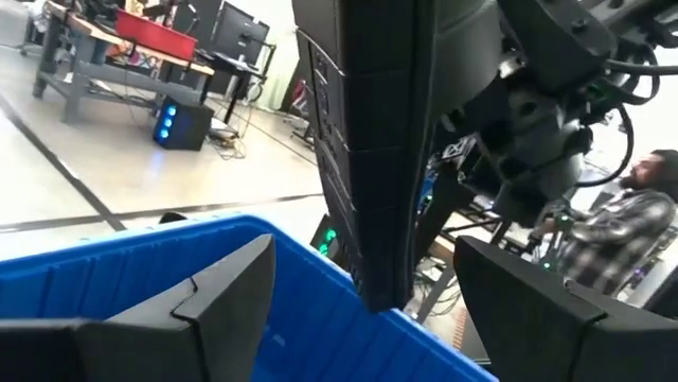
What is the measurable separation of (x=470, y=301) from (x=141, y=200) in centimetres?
283.1

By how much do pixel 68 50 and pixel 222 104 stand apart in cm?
207.4

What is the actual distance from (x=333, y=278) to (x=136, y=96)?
13.137 ft

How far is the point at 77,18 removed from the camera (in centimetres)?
275.8

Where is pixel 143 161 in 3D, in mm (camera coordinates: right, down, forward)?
(-1766, -286, 3048)

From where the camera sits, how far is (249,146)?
4860 millimetres

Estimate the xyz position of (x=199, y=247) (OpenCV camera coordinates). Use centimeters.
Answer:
(-17.6, 6.7, 42.6)

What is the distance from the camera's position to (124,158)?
9.582ft

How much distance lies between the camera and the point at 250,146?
4.888 meters

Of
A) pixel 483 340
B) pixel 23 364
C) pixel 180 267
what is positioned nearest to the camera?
pixel 23 364

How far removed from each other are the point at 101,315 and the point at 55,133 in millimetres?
3250

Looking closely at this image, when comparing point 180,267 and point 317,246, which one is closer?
point 180,267

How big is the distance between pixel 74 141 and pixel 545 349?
11.616 feet

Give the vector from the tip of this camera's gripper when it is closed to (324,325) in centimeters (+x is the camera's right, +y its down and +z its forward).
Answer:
(-3.3, 16.3, 36.6)

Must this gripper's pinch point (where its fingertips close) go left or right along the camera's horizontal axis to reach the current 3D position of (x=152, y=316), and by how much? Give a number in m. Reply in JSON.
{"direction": "left", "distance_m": 0.043}

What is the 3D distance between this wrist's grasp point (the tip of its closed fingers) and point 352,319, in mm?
381

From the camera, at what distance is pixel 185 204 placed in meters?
2.744

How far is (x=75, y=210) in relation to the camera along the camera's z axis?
207.6 centimetres

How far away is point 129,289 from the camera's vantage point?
355mm

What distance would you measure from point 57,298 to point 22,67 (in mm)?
4761

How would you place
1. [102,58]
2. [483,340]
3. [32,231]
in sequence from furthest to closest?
[102,58] → [32,231] → [483,340]

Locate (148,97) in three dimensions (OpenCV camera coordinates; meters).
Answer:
(-2.131, -1.071, 3.773)

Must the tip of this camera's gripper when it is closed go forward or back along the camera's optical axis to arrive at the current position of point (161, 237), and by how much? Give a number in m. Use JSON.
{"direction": "forward", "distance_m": 0.263}

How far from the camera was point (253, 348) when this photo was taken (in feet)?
0.277

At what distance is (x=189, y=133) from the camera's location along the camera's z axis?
3.629m

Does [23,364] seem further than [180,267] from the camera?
No

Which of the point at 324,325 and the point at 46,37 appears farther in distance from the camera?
the point at 46,37
